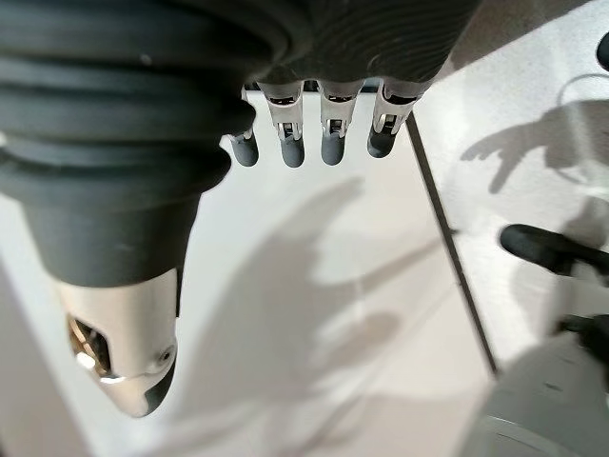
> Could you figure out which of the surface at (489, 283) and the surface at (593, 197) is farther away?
The surface at (489, 283).
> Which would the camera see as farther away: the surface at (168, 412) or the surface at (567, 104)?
The surface at (567, 104).
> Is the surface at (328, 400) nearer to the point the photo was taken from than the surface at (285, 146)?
No.
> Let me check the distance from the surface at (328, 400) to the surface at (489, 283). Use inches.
17.5 in.
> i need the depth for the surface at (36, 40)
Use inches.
1.5 in.
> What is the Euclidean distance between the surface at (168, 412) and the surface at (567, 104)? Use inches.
26.6 in.
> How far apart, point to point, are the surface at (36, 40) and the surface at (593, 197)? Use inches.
26.7 in.
